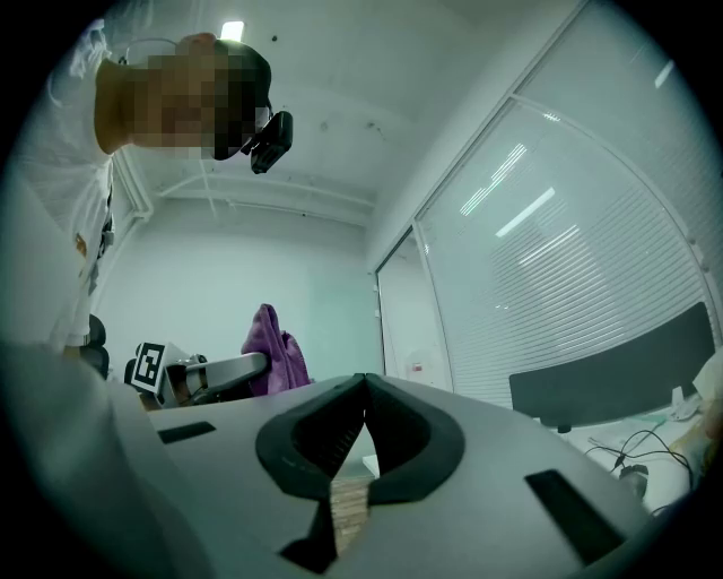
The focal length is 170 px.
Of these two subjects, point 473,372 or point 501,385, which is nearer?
point 501,385

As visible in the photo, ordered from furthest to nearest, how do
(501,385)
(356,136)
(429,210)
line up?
1. (356,136)
2. (429,210)
3. (501,385)

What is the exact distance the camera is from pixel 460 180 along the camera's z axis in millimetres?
1027

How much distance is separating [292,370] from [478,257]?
3.455ft

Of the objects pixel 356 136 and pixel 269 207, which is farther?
pixel 269 207

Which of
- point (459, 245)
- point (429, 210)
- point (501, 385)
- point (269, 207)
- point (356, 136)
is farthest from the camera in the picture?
point (269, 207)

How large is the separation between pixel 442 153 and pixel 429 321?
165.7cm

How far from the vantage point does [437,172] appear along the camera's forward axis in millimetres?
1229

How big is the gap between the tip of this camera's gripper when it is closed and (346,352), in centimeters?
180.7

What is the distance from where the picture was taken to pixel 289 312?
1.81m

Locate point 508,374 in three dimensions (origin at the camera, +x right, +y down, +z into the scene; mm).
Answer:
(671, 396, 600)

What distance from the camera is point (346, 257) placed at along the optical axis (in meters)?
2.38

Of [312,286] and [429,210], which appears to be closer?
[429,210]

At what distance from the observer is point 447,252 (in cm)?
110.4

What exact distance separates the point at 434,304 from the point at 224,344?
79.30 inches

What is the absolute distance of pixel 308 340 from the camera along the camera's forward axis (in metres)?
1.73

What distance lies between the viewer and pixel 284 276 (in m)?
1.97

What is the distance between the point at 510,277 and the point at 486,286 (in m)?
0.14

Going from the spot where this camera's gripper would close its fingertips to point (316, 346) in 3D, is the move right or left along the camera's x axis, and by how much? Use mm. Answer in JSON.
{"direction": "left", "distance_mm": 494}

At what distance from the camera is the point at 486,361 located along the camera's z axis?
0.73 metres

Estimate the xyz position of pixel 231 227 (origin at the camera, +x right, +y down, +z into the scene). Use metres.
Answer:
(-1.915, -0.887, 2.016)

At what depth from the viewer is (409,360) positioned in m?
2.09

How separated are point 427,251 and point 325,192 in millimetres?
1860

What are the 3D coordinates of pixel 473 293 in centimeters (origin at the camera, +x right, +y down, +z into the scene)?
(62.5, 2.3, 87.3)

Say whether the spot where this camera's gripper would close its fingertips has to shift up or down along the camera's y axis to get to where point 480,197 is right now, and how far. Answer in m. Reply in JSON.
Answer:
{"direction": "up", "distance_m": 0.627}

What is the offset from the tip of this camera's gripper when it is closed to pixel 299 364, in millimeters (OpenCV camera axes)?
(-76, 44, 96)

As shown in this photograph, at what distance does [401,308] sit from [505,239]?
1.47 meters
